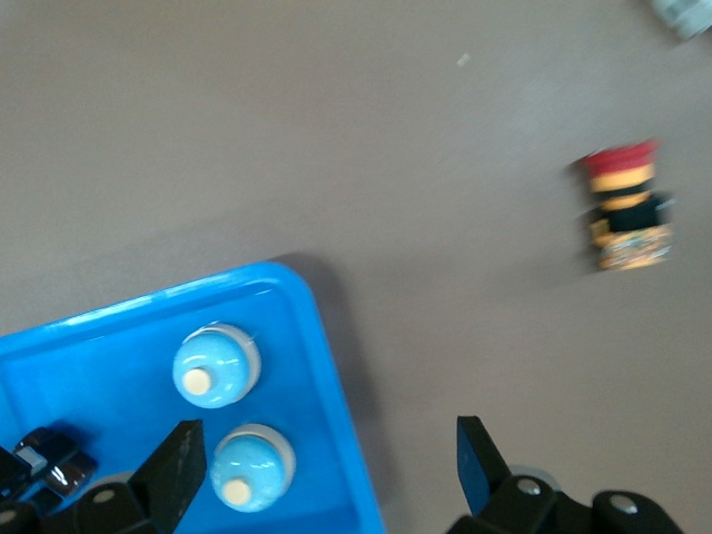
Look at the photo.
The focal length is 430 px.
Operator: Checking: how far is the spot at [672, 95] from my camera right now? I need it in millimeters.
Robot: 281 millimeters
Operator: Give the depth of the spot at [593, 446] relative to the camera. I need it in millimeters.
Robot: 320 millimeters
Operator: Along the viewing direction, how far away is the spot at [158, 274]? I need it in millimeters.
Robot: 345 millimeters
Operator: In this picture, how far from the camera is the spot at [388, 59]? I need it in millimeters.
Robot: 300 millimeters
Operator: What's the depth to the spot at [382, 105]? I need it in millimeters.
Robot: 305 millimeters
